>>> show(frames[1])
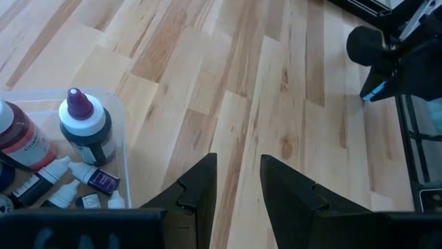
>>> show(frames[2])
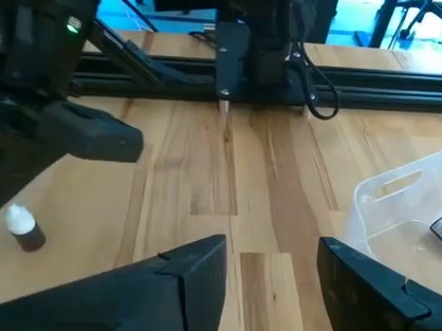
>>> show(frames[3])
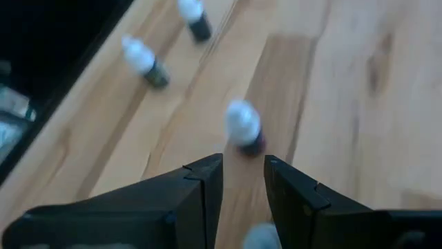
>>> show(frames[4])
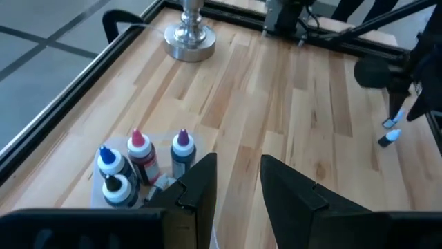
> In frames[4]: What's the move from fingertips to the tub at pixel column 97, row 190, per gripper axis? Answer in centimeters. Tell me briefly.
Travel 20.2 cm left, 15.1 cm down and 18.8 cm forward.
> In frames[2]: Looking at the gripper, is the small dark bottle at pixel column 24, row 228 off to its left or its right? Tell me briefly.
I'm going with left.
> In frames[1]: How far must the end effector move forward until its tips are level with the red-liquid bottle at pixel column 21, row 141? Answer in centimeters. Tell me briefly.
4.7 cm along the approach axis.
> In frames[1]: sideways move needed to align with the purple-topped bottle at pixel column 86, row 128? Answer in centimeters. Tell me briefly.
10.5 cm left, approximately.
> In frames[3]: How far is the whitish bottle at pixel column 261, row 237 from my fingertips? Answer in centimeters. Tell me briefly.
4.5 cm.
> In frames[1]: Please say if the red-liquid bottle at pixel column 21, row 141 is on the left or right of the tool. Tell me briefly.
Hmm, left.
